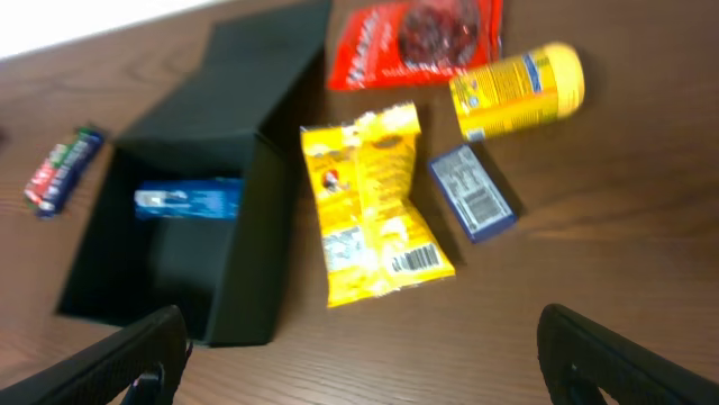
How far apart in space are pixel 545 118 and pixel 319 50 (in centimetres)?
26.4

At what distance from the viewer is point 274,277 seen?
1.123 ft

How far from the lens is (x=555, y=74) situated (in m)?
0.26

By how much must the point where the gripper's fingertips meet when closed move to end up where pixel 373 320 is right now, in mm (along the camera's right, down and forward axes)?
(15, 66, 214)

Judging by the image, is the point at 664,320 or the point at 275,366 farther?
the point at 275,366

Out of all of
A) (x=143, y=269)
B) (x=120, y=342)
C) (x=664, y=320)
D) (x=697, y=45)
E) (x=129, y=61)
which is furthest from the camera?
(x=129, y=61)

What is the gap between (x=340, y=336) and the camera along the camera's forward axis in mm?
315

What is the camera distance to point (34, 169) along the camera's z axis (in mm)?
593

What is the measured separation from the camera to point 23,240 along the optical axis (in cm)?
53.8

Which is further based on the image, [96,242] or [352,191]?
[96,242]

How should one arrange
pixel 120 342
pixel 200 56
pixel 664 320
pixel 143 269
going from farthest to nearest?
pixel 200 56 > pixel 143 269 > pixel 664 320 > pixel 120 342

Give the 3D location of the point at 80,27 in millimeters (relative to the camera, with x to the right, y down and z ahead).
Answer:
(-522, -328, 683)

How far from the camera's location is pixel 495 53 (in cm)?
32.7

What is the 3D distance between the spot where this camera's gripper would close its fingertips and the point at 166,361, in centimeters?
4.7

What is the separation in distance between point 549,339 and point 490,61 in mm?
294

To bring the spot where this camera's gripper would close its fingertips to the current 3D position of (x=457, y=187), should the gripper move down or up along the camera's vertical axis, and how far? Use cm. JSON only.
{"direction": "up", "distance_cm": 4.6}

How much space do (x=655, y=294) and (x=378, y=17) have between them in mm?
342

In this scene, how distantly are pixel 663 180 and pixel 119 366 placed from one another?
335 mm

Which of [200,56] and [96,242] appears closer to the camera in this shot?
[96,242]

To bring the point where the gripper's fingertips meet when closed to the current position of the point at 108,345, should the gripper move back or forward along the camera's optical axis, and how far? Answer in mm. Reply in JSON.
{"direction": "back", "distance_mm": 23}

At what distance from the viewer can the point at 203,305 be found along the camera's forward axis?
14.83 inches

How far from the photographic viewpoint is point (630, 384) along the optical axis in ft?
0.20

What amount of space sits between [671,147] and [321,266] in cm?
29.4

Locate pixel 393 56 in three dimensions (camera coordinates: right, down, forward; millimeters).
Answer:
(37, -140, 353)

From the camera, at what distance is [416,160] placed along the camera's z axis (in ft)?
1.12

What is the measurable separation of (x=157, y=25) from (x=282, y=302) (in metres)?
0.53

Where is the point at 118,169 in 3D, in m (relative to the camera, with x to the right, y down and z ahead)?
(-0.262, -0.035, 0.398)
